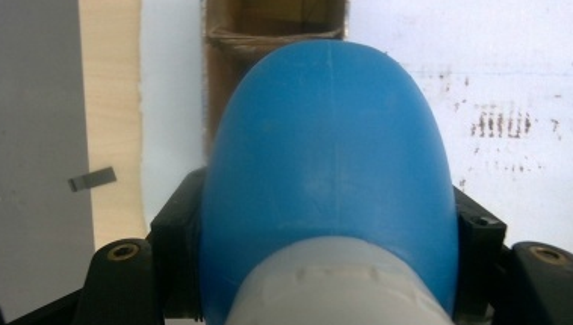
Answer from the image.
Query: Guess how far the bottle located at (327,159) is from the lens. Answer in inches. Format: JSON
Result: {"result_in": 2.8}
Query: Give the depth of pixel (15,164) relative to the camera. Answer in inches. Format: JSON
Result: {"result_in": 42.8}
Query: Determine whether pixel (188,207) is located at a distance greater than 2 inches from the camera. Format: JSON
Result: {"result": true}
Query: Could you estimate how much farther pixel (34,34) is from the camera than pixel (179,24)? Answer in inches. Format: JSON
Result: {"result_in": 24.6}
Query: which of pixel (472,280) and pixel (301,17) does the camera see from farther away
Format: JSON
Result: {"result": "pixel (301,17)"}
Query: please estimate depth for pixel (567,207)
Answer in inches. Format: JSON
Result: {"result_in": 16.9}
